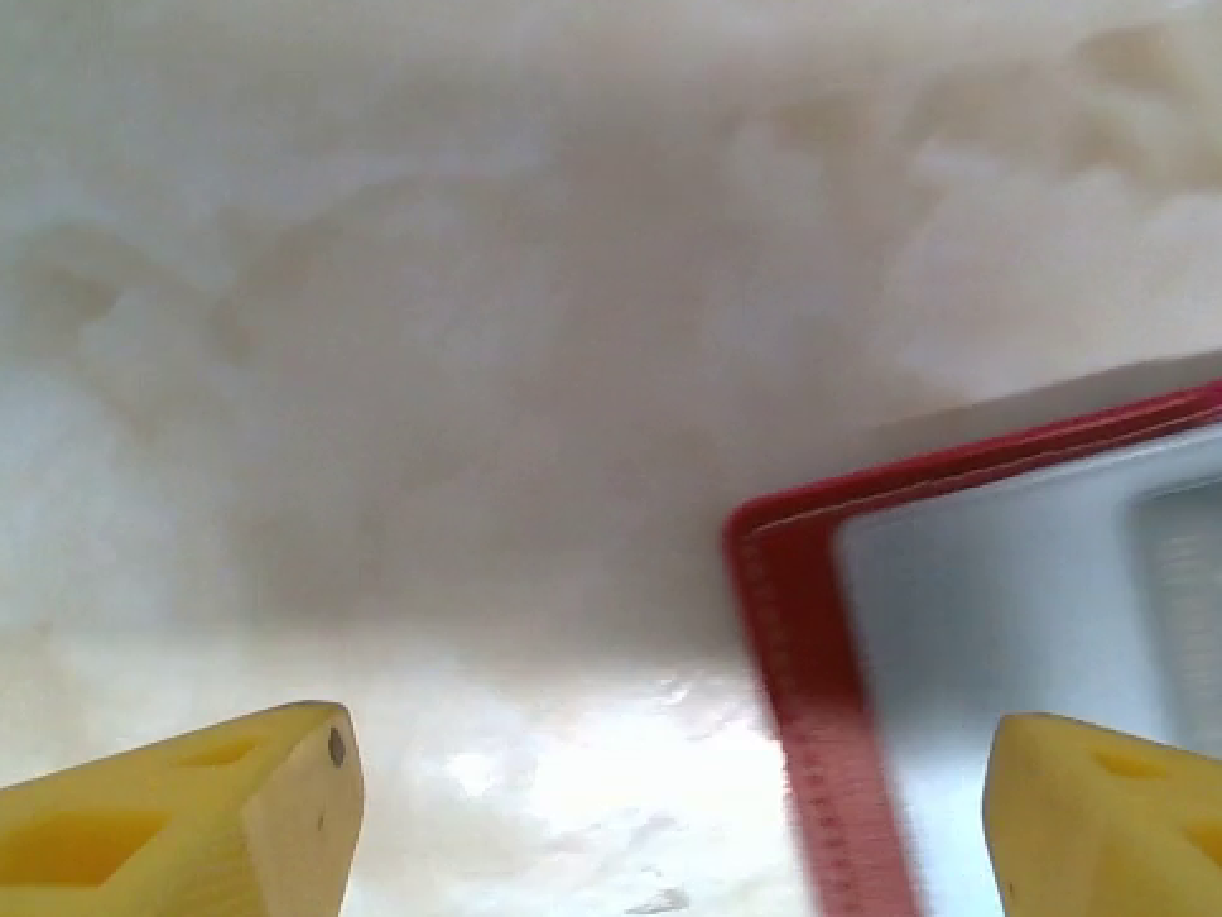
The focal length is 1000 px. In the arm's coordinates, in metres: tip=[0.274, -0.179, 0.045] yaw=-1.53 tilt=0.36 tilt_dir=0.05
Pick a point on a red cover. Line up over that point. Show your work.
Red cover: at (778, 536)
Going straight down, the gripper lands at: (673, 637)
Error right in the picture ~ 0.013 m
Error up in the picture ~ 0.013 m
Picture right, in the arm's axes = (cos(yaw), sin(yaw)) = (cos(-1.53), sin(-1.53)) = (0.041, -0.999)
Picture up, in the arm's axes = (-sin(yaw), cos(yaw)) = (0.999, 0.041)
Move = error right * picture right + error up * picture up = 0.013 * (0.041, -0.999) + 0.013 * (0.999, 0.041) = (0.014, -0.012) m
New position = tip + move = (0.274, -0.179) + (0.014, -0.012) = (0.288, -0.191) m
Distance to move = sqrt(0.014**2 + (-0.012)**2) = 0.018 m
Lined up to begin with (within 0.02 m)? 0.018 < 0.02, so yes
